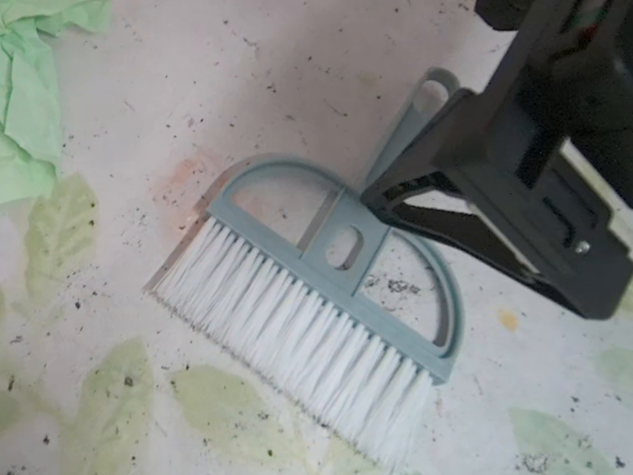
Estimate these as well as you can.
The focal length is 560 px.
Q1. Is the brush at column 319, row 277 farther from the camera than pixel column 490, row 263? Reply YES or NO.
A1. YES

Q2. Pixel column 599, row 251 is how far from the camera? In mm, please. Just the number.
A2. 177

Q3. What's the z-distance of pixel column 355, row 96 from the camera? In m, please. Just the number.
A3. 0.287

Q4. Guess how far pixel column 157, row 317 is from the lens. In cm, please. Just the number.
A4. 21.1

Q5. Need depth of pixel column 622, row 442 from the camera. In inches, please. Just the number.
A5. 10.4

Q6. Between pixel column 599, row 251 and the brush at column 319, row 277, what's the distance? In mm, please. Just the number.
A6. 93

